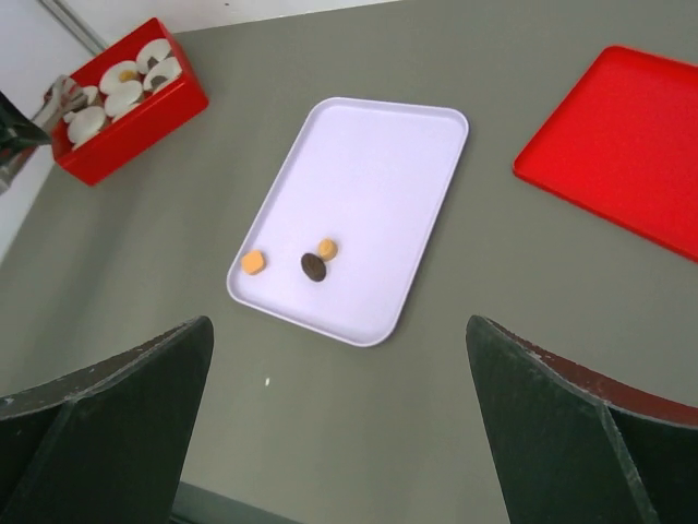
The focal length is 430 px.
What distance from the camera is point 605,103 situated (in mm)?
470

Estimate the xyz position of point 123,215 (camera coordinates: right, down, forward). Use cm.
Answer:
(-34.1, -7.6, 64.3)

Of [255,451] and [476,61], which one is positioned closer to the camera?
[255,451]

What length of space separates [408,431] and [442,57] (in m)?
0.472

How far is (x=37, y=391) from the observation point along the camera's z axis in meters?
0.083

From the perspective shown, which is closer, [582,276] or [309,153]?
[582,276]

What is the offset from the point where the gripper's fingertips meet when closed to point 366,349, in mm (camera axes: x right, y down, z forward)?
(22, 67, 294)

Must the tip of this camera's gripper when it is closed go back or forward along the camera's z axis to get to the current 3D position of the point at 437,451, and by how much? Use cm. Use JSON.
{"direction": "forward", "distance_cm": 23.7}

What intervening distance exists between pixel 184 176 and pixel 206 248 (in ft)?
0.465

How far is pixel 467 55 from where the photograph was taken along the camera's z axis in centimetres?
55.7

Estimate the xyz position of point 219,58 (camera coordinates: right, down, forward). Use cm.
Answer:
(-22.1, -35.4, 72.5)

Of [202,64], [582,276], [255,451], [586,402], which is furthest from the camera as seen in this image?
[202,64]

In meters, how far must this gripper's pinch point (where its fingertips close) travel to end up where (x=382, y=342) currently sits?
0.300

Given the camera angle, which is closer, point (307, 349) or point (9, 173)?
point (307, 349)

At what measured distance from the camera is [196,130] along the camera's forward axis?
0.668 meters

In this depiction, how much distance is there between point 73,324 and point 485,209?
1.852 feet

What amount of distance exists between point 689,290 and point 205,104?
0.674m

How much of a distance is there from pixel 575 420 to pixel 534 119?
486 mm

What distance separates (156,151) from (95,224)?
14.8 cm

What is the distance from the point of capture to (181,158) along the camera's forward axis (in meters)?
0.653

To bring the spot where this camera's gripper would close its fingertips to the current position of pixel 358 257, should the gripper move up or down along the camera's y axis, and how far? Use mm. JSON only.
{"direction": "up", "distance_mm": 30}

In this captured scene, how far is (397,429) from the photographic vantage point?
0.404m

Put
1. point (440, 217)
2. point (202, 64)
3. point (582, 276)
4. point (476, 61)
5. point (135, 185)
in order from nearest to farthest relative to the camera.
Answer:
point (582, 276), point (440, 217), point (476, 61), point (135, 185), point (202, 64)

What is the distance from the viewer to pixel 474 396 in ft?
1.292

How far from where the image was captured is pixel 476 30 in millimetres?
569

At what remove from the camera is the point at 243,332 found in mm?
498

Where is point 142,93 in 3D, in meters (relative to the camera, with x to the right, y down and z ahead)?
(-0.347, -0.289, 0.711)
